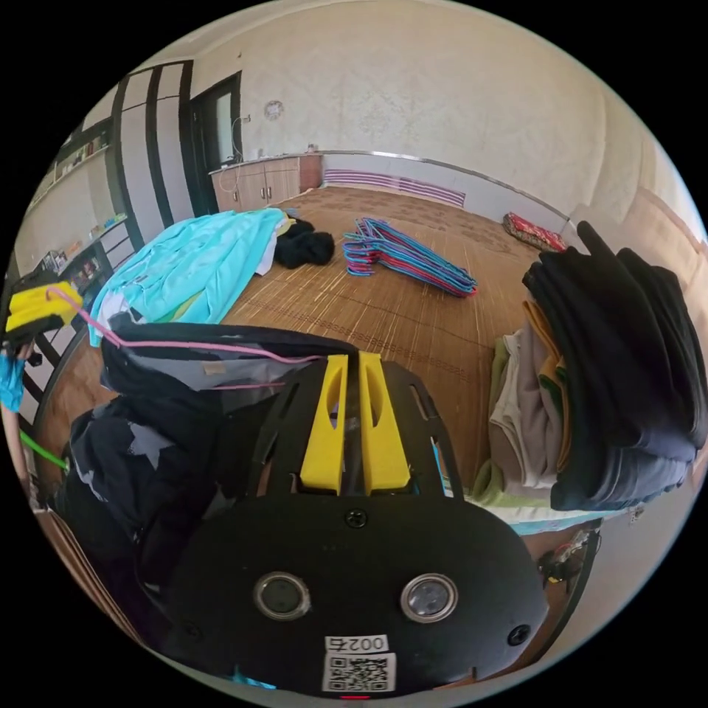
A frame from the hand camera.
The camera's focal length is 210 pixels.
The distance from the camera to the point at (486, 484) is 24.0 cm.
The range from the camera to the point at (446, 340) is 45.0 cm.
The segment joining the point at (310, 461) and the point at (383, 338) has a length of 38.7 cm.
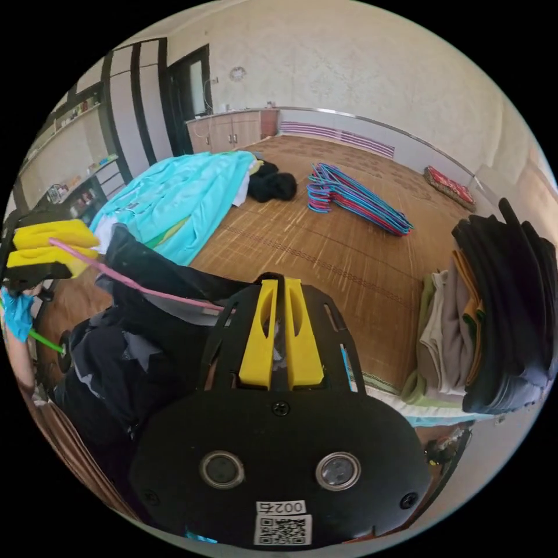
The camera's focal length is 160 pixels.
The distance from the camera to the point at (175, 255) is 37.9 cm.
The range from the camera to the point at (269, 152) is 109.2 cm.
The segment joining the point at (187, 171) and the point at (357, 152) has a length of 171.7 cm.
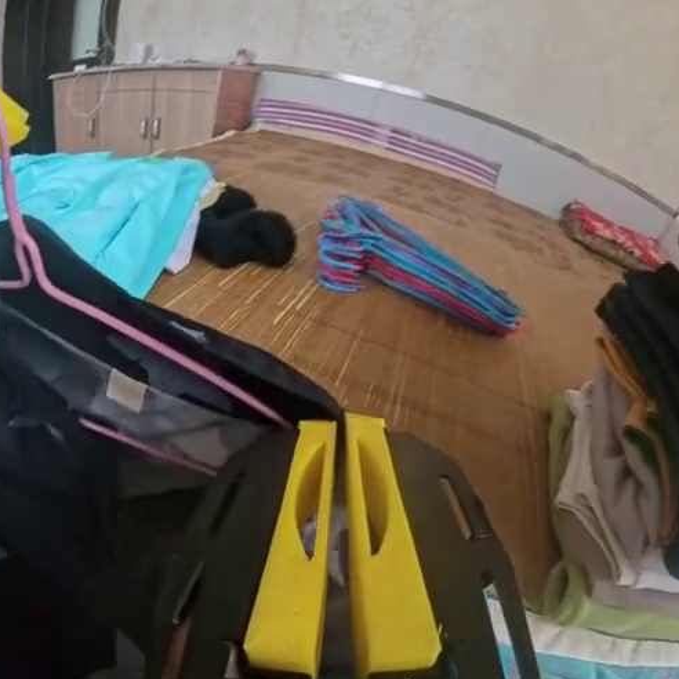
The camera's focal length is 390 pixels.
The distance from the camera to the point at (547, 508) is 41.0 cm.
The range from the camera to the point at (647, 360) is 31.2 cm.
The segment joining the point at (559, 635) and the point at (547, 508) has a length of 16.3 cm.
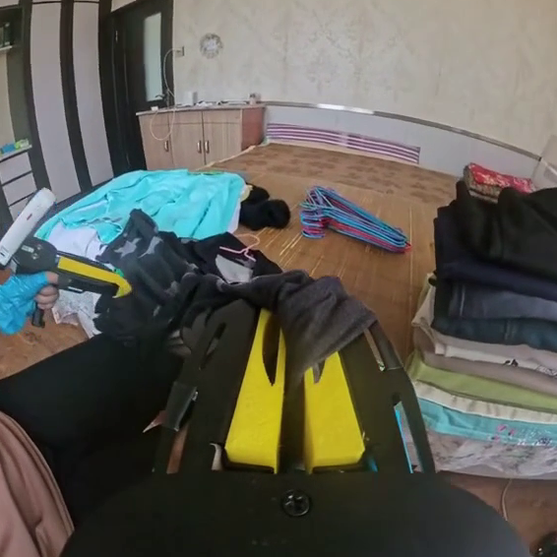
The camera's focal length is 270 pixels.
The distance from the camera to the point at (446, 167) is 214.5 cm.
The range from the camera to the point at (448, 196) is 159.1 cm.
The segment joining the point at (185, 85) and the point at (448, 196) has a length of 307.5 cm.
